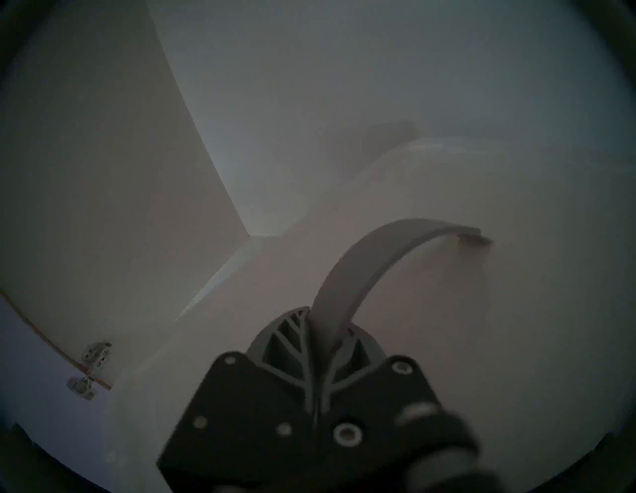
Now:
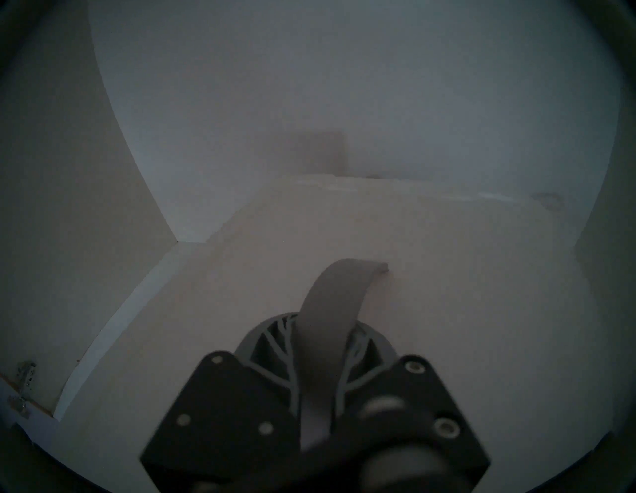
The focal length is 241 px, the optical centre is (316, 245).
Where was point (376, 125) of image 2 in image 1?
[446, 115]
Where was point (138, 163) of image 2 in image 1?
[216, 163]
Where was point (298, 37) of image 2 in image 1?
[367, 36]
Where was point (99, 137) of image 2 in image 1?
[179, 139]
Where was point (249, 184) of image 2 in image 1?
[320, 179]
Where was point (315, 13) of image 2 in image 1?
[383, 13]
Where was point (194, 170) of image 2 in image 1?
[268, 168]
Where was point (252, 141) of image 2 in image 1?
[324, 137]
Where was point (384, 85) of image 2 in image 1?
[453, 76]
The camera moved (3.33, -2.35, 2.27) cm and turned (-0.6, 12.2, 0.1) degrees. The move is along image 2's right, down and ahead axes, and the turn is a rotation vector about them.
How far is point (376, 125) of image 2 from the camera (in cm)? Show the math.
In image 1: (446, 115)
Lens distortion: too large to triangulate
Depth by eye ≈ 35.9 cm
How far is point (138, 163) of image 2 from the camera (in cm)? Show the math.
In image 1: (216, 163)
Lens distortion: too large to triangulate
Depth by eye ≈ 49.6 cm
